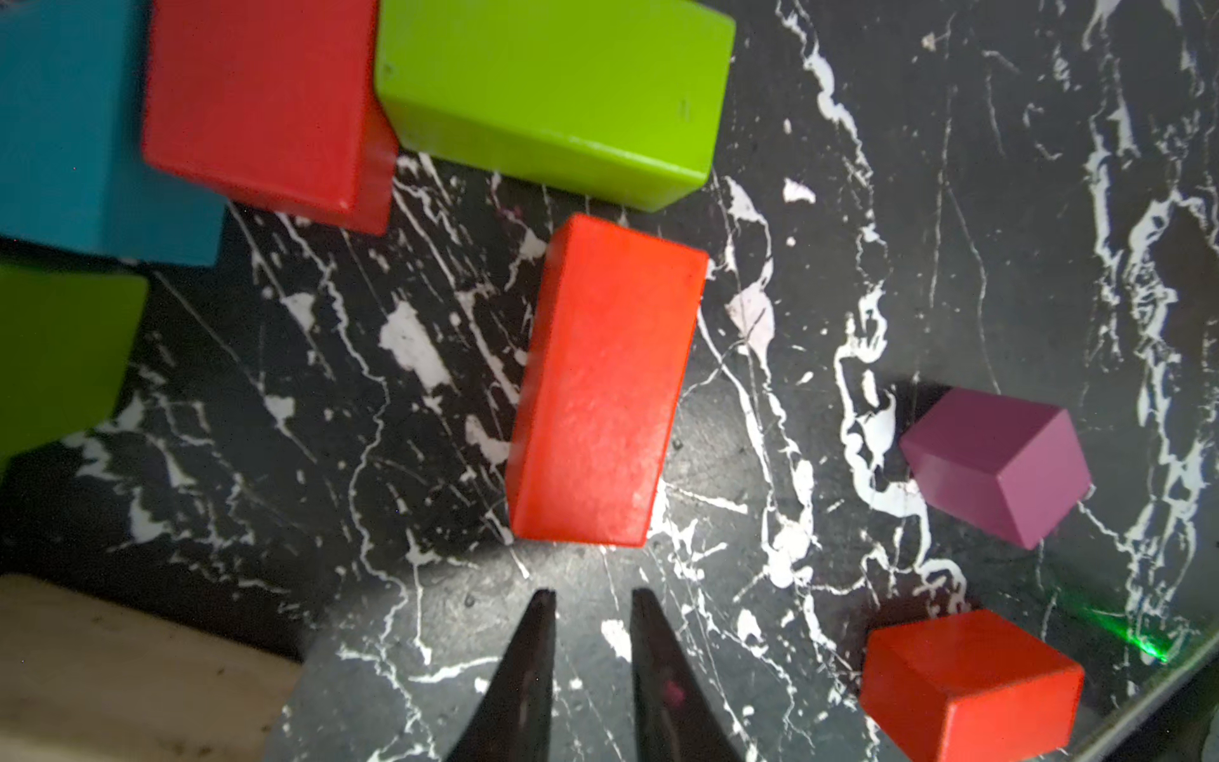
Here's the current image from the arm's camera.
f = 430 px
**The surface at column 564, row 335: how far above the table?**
The surface at column 564, row 335 is 3 centimetres above the table.

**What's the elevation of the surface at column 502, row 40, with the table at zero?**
The surface at column 502, row 40 is 3 centimetres above the table.

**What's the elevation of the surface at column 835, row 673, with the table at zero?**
Measured up from the table, the surface at column 835, row 673 is at 0 centimetres.

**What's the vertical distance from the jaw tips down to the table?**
To bring its tips level with the table, the hand must descend 2 centimetres.

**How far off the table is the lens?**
The camera is 11 centimetres above the table.

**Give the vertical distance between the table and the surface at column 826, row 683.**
Relative to the table, the height of the surface at column 826, row 683 is 0 centimetres.

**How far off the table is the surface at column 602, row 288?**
The surface at column 602, row 288 is 3 centimetres above the table.

